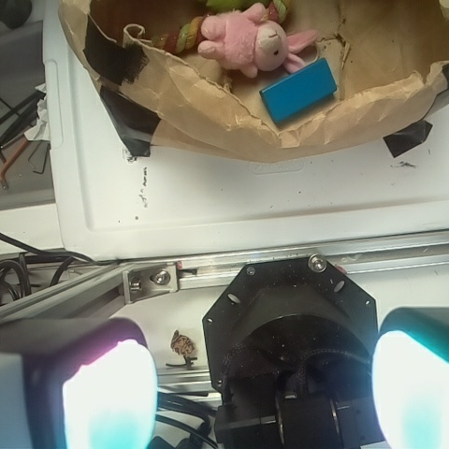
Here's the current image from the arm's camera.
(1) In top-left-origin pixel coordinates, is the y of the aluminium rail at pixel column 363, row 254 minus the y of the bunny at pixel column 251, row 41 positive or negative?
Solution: Positive.
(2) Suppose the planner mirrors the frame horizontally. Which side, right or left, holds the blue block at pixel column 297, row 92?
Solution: Left.
